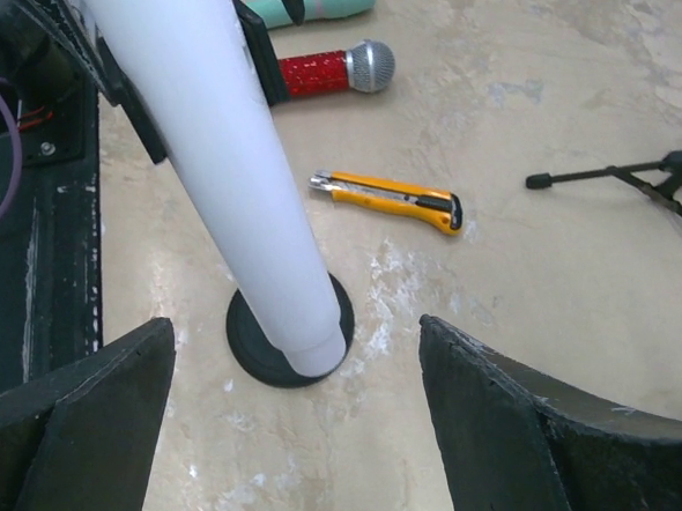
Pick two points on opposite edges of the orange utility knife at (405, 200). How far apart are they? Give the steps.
Actual size ≈ 13.8 cm
Edge pixels: (317, 173), (461, 217)
Apparent size = √((461 - 317)² + (217 - 173)²) = 151 px
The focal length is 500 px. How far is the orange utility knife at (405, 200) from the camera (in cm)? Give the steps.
Depth = focal length · actual size / apparent size = 500 · 13.8 / 151 = 45.7 cm
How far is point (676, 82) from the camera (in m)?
0.497
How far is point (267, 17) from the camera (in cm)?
55.6
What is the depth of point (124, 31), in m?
0.117
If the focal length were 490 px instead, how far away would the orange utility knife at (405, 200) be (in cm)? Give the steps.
Depth = focal length · actual size / apparent size = 490 · 13.8 / 151 = 44.8 cm
